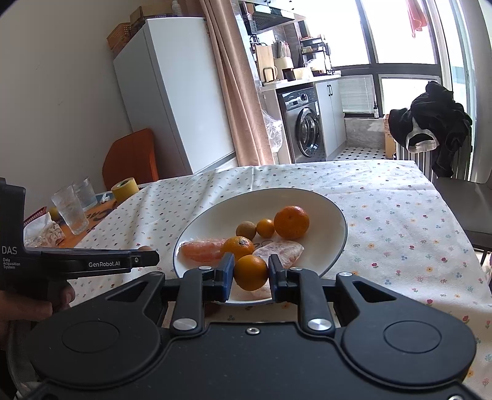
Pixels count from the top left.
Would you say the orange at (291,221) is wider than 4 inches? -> No.
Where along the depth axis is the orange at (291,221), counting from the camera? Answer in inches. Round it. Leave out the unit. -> 11
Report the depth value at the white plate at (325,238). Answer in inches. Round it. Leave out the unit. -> 10
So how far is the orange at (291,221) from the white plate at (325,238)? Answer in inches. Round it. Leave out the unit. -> 2
